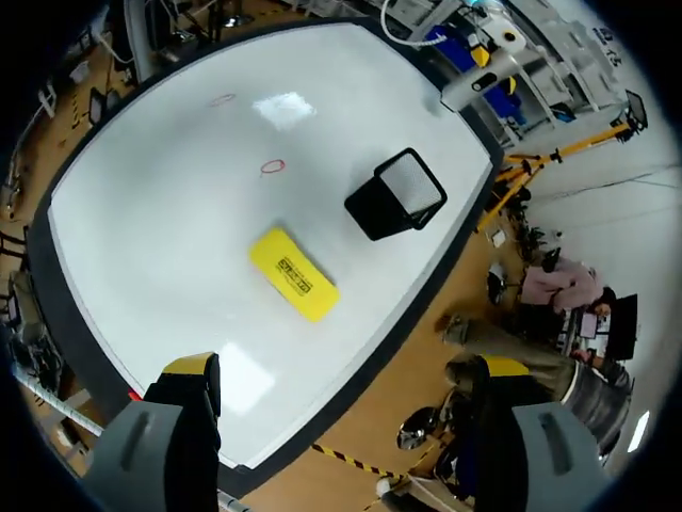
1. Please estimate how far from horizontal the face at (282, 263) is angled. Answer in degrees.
about 1°
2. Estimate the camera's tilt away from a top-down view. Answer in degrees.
about 22°
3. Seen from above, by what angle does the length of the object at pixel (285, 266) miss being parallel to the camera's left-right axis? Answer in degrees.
about 46°
